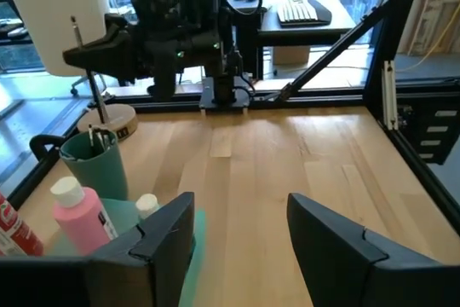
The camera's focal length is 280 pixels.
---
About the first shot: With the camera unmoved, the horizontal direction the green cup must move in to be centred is right.
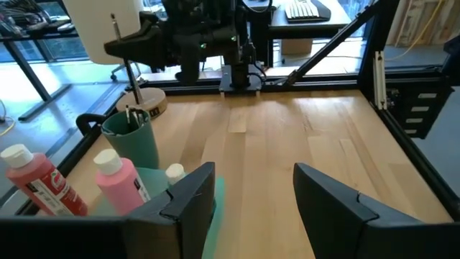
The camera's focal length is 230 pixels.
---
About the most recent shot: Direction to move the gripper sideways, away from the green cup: right.
